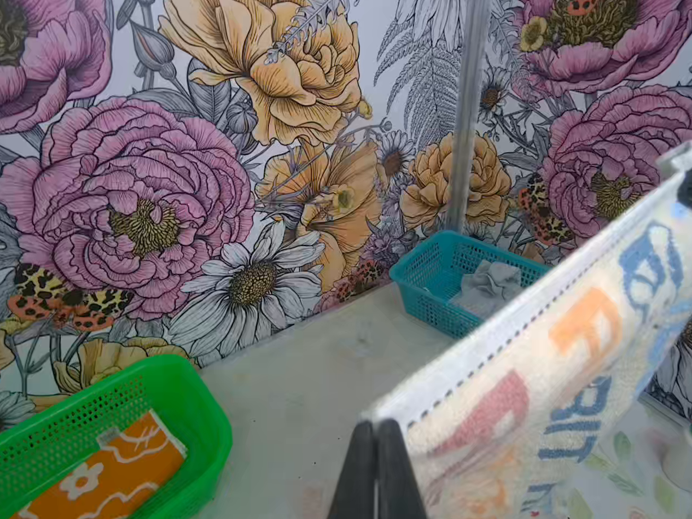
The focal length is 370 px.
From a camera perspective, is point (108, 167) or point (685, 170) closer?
point (685, 170)

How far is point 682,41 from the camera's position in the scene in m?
0.499

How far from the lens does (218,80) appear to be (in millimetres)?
594

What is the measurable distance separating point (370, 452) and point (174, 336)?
2.462 feet

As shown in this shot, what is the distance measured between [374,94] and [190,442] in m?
0.682

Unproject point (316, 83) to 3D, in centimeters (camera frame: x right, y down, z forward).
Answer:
(-5.3, -30.7, 67.6)

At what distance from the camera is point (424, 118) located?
2.737 ft

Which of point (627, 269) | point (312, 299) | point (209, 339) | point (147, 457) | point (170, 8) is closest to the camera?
point (627, 269)

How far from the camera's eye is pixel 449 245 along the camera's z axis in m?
0.959

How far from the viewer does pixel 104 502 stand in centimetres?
57.4

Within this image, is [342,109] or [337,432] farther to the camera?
[342,109]

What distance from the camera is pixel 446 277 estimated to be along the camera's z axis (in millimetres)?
972

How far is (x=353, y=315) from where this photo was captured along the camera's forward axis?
879 mm

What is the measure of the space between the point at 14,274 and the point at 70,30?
0.331 m

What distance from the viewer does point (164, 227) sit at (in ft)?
2.144

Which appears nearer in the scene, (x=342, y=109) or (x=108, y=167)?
(x=108, y=167)

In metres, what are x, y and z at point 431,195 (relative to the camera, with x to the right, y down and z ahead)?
(0.230, -0.162, 0.957)

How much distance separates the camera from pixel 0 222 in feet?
1.779

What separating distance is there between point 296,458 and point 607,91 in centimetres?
79.8

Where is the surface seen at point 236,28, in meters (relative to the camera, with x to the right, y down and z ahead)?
(-0.170, -0.341, 0.575)

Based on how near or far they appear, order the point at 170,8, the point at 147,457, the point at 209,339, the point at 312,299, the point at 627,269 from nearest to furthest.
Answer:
the point at 627,269 < the point at 170,8 < the point at 147,457 < the point at 209,339 < the point at 312,299

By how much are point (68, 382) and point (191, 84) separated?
51.4 cm

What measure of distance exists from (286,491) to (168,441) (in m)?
0.204
